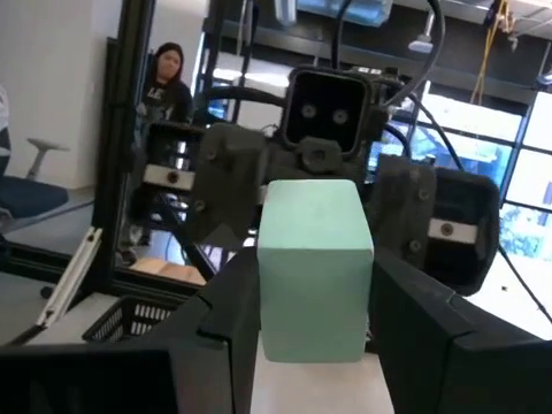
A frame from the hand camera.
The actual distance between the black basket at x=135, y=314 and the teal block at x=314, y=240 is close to 47.5 cm.
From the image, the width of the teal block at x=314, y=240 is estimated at 2.7 cm.
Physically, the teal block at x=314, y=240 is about 5.3 cm in length.
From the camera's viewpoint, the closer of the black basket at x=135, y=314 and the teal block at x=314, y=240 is the teal block.
